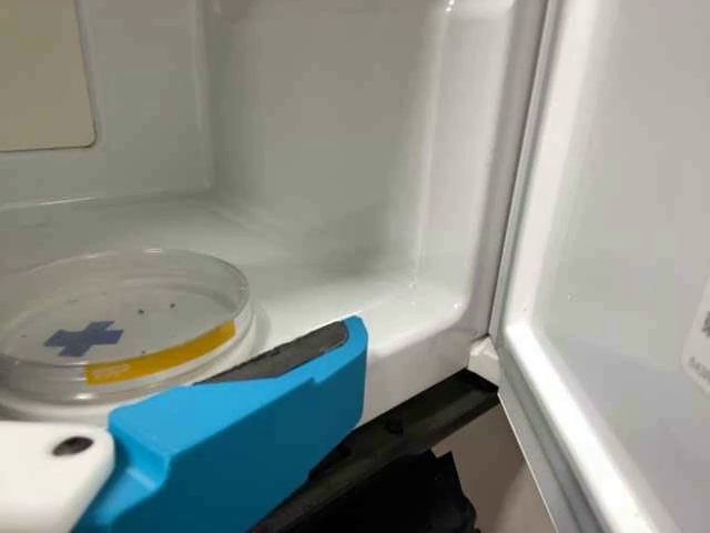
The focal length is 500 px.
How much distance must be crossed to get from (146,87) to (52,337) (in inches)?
8.33

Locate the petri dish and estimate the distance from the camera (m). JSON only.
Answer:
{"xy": [144, 321], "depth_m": 0.202}

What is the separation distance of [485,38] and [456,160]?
0.165 feet

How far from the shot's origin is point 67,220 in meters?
0.317

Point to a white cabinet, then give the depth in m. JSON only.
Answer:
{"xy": [321, 121], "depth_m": 0.285}

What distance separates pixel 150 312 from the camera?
208 millimetres

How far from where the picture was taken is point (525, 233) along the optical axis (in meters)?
0.197

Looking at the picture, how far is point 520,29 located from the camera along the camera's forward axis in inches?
7.65

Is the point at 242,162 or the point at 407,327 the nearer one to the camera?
the point at 407,327

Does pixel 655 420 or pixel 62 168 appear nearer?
pixel 655 420

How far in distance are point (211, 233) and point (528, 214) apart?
0.202 metres

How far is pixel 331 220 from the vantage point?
0.296m

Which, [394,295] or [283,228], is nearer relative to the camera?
[394,295]

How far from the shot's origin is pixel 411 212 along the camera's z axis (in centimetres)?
25.1

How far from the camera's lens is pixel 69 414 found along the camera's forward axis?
149 mm

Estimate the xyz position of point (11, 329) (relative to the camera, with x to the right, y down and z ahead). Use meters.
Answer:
(-0.126, 0.023, 0.185)

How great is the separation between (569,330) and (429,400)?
8.7 centimetres

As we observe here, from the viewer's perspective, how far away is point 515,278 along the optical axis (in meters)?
0.203

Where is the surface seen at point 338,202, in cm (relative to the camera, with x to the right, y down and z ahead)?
(-0.9, -3.7, 28.8)
